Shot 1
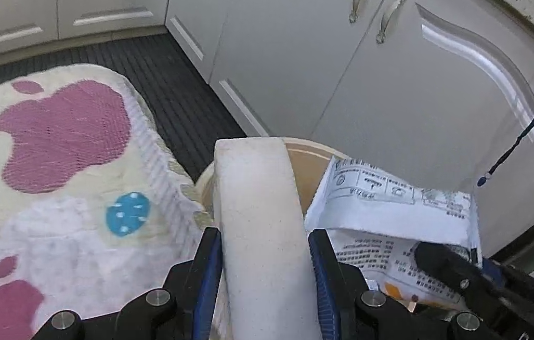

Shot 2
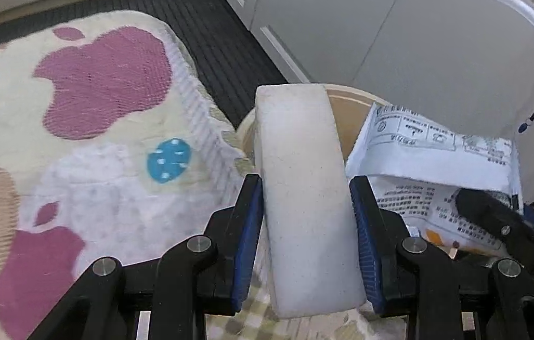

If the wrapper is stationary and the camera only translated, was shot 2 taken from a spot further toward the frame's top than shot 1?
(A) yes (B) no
B
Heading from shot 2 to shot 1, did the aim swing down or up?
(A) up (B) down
A
